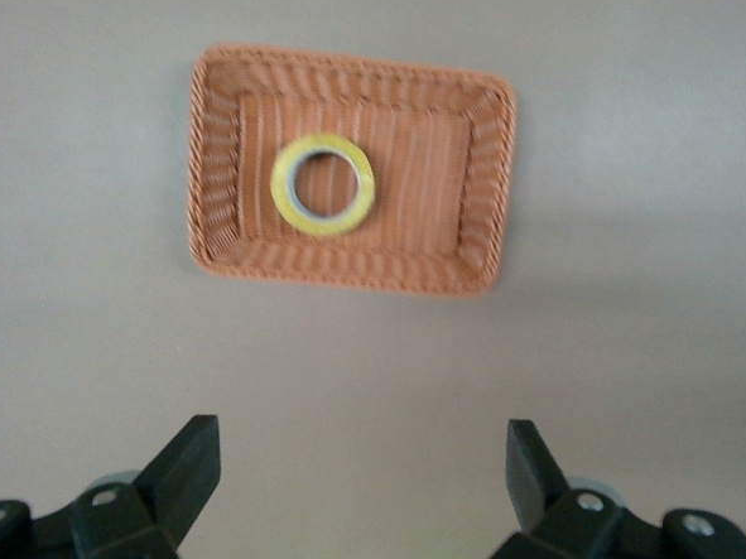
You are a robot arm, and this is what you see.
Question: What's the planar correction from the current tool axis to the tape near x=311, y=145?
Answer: Left 85 mm, then up 158 mm

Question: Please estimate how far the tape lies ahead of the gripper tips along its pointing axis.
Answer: Approximately 402 mm

